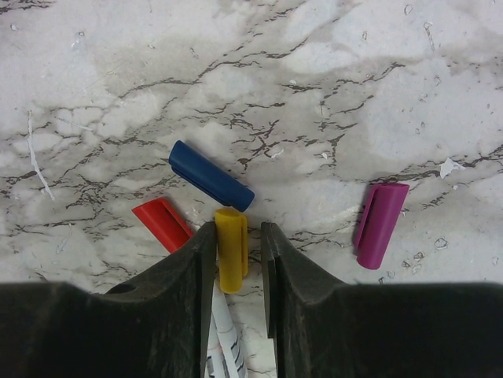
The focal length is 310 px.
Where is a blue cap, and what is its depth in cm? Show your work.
Location: (211, 175)
Edges: (170, 151), (248, 206)
Span in the image = sqrt((248 - 170)^2 + (206 - 151)^2) = 95 px
Real span ≈ 4.2 cm
Distance = focal length * real span / span in the image = 310 * 4.2 / 95 = 13.7 cm
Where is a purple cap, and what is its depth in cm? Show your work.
Location: (380, 223)
Edges: (363, 266), (390, 183)
Span in the image = sqrt((390 - 363)^2 + (266 - 183)^2) = 87 px
Real span ≈ 4.1 cm
Distance = focal length * real span / span in the image = 310 * 4.1 / 87 = 14.6 cm
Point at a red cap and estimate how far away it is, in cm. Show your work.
Location: (163, 223)
Edges: (152, 232), (177, 209)
Span in the image = sqrt((177 - 152)^2 + (232 - 209)^2) = 34 px
Real span ≈ 1.5 cm
Distance = focal length * real span / span in the image = 310 * 1.5 / 34 = 13.7 cm
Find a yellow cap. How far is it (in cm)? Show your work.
Location: (232, 248)
Edges: (230, 208), (234, 293)
Span in the image = sqrt((234 - 230)^2 + (293 - 208)^2) = 85 px
Real span ≈ 4.3 cm
Distance = focal length * real span / span in the image = 310 * 4.3 / 85 = 15.7 cm
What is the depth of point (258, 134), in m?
0.139
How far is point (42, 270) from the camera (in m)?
0.165
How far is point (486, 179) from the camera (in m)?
0.139
